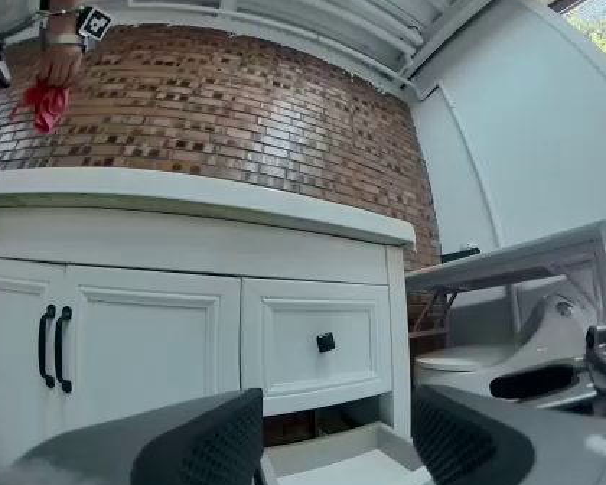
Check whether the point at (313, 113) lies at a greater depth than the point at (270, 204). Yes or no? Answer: Yes.
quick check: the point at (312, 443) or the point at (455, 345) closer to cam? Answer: The point at (312, 443) is closest.
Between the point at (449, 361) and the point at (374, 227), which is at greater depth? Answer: Looks like the point at (449, 361).
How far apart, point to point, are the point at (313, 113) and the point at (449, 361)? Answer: Around 131.2 cm.
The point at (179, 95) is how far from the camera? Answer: It's roughly 92.6 cm from the lens.
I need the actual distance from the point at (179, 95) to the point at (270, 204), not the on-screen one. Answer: It's about 103.3 cm.
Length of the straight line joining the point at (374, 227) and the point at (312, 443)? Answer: About 41.2 cm apart.
